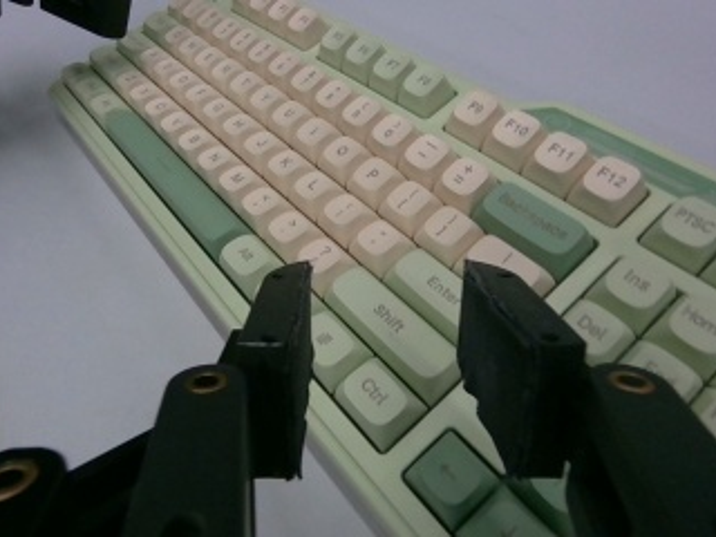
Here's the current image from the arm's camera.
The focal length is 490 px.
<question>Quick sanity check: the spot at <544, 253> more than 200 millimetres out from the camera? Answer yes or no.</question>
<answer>No</answer>
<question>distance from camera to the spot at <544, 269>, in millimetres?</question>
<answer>153 millimetres</answer>
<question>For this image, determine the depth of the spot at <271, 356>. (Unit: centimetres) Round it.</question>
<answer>7 centimetres</answer>
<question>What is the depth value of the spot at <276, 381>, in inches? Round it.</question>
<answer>3 inches</answer>
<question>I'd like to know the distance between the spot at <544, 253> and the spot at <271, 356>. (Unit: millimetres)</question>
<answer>109 millimetres</answer>
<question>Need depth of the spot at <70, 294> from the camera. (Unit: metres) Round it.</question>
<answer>0.21 metres</answer>
